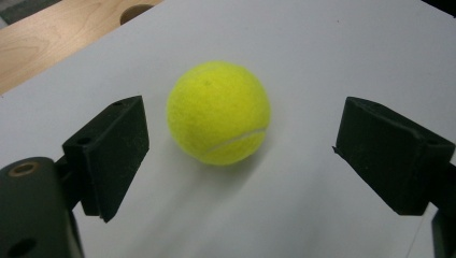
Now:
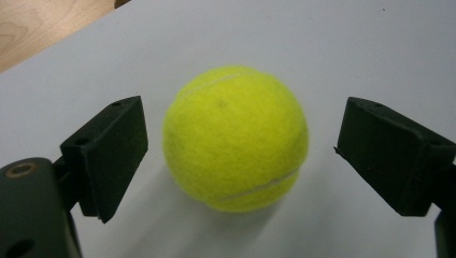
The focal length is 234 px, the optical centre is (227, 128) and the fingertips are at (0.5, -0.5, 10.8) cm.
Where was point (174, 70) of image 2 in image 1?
[172, 71]
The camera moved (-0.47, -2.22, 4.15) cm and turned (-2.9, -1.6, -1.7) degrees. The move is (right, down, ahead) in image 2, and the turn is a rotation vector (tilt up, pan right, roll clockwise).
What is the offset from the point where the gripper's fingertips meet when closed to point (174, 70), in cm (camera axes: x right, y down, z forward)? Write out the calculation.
Match in image 1: (172, 71)
Lens distortion: small
With the camera's turn undone = (172, 71) rotated by (2.9, 1.6, 1.7) degrees = (180, 57)
Shift in y = 57 - 70 = -13 px
Pixels from centre = 57 - 128 = -71 px
Depth = (focal length * move down - pixels from centre * move ahead) / shift = (234 * (-2.22) - (-71) * 4.15) / (-13) = (-519.48 - (-294.65)) / (-13) = -224.83 / (-13) = 17.3 cm
Right of the camera = (x - centre x) * depth / focal length = (174 - 227) * 17.3 / 234 = -3.9 cm
Down from the camera = (y - centre y) * depth / focal length = (70 - 128) * 17.3 / 234 = -4.3 cm
From the fingertips = (right, down, depth) - fingertips = (-3.9, -4.3, 17.3) - (0.5, -0.5, 10.8) = (-4.4, -3.8, 6.5) cm
Is that point where the fingertips would close? no
